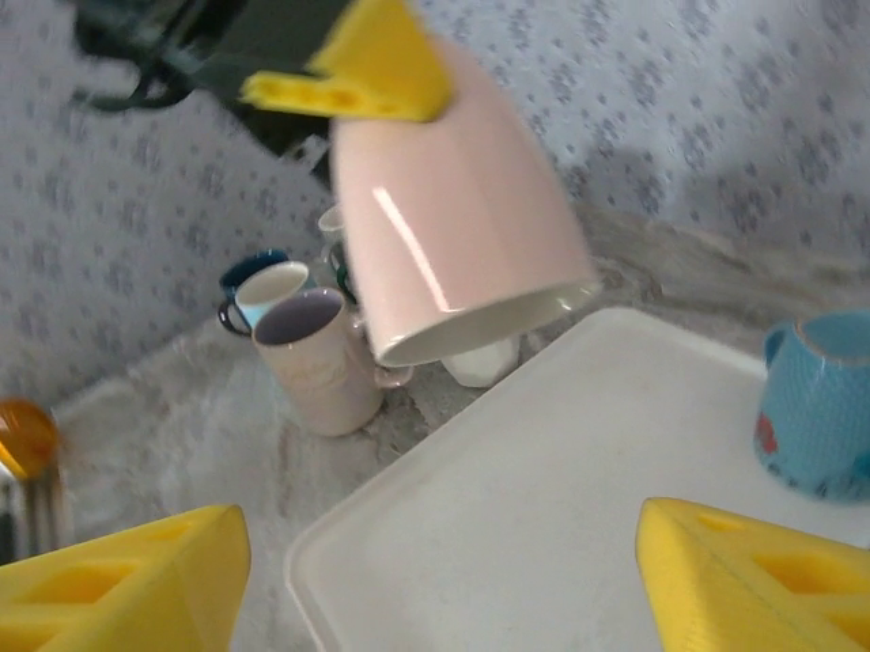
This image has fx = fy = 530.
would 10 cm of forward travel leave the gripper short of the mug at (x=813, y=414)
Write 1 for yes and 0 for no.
1
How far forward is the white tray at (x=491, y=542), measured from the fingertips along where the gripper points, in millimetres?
about 202 mm
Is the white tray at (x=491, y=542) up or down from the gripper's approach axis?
down
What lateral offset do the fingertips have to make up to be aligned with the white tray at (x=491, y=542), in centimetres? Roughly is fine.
right 4 cm
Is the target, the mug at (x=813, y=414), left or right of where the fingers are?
right
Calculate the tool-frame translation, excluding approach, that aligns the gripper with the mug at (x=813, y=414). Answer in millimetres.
right 217 mm, down 104 mm
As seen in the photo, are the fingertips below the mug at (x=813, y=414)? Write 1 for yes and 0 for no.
1
